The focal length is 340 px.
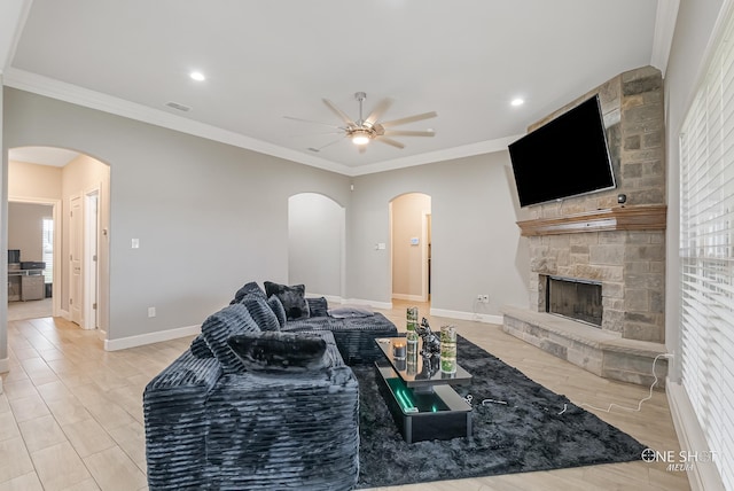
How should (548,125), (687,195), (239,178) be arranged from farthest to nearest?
(239,178), (548,125), (687,195)

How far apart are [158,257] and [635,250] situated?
217 inches

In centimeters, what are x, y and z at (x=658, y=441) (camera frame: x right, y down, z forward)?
(193, 129, 224)

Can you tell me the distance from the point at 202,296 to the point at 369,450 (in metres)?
3.73

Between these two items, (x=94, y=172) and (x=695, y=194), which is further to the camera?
(x=94, y=172)

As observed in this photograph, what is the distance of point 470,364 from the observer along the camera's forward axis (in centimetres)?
365

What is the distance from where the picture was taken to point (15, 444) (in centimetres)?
219

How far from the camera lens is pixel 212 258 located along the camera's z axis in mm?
5031

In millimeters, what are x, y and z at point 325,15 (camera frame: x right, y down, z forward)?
(-319, -1752, 2590)

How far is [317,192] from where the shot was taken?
6750 mm

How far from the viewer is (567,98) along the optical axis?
4.03 meters

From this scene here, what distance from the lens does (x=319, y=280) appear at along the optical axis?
8.13 m

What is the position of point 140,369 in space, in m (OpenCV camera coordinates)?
(-2.32, 1.27, 3.48)

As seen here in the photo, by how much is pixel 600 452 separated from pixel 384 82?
3.57 metres

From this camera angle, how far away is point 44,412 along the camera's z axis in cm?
260

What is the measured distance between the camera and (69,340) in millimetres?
4555

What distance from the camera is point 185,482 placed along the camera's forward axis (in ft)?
5.41

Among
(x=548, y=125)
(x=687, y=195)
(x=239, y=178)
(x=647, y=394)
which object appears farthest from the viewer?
(x=239, y=178)

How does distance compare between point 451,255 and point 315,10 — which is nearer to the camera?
point 315,10

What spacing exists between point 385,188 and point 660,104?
175 inches

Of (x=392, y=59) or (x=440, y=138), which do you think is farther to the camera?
(x=440, y=138)

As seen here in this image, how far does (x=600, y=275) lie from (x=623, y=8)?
2.48 meters

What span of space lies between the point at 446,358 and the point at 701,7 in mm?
2403
